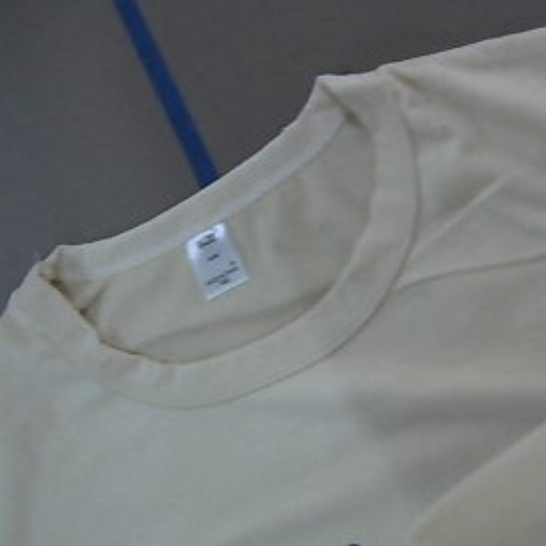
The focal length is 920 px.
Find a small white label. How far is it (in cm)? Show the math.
Position in the image: (212, 254)
Edges: (202, 231), (228, 289)
Apparent span = sqrt((228 - 202)**2 + (289 - 231)**2) = 64 px
True span ~ 2.6 cm
Depth = focal length * true span / apparent span = 920 * 2.6 / 64 = 37.4 cm
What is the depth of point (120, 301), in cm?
39.1
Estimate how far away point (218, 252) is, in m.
0.37
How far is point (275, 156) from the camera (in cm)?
36.0
